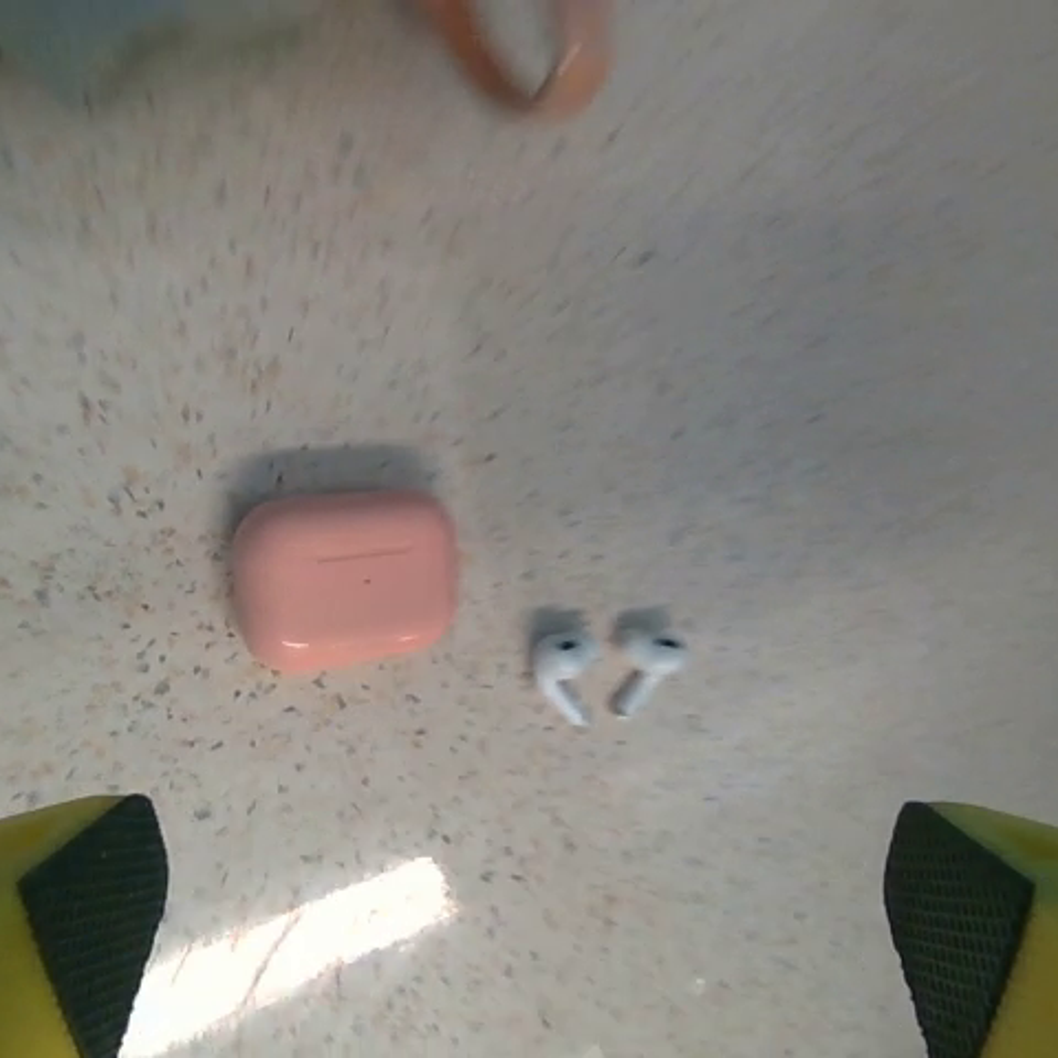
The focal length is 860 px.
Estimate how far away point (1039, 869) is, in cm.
7.1
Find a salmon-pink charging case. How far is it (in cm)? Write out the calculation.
Position in the image: (347, 574)
Edge pixels: (233, 587), (456, 575)
Span in the image = √((456 − 233)² + (587 − 575)²) = 223 px
Physical span ≈ 5.7 cm
Distance from the camera = focal length × physical span ÷ span in the image = 860 × 5.7 ÷ 223 = 22.0 cm
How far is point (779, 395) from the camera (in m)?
0.329
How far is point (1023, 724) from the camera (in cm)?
44.4
